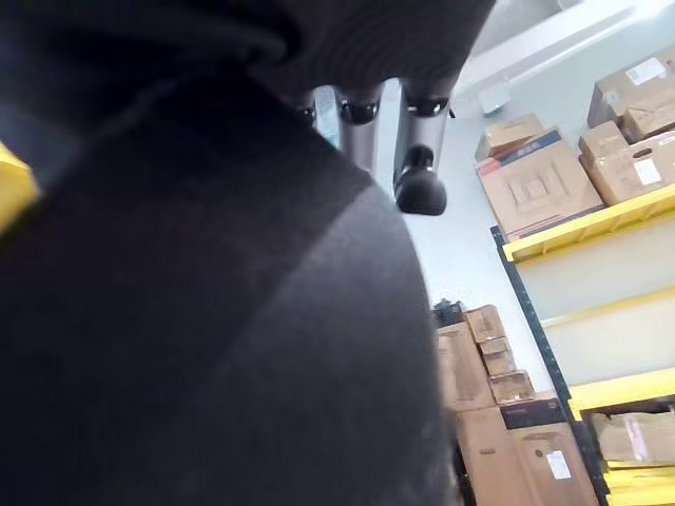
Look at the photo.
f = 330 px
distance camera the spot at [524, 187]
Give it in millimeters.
1610 mm
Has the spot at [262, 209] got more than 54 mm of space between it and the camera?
yes
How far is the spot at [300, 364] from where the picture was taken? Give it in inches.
3.1 in
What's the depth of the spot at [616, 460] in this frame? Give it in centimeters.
102.7 cm
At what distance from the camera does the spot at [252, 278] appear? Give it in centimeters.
8.2 cm
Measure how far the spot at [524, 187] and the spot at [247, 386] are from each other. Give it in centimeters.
188.0 cm
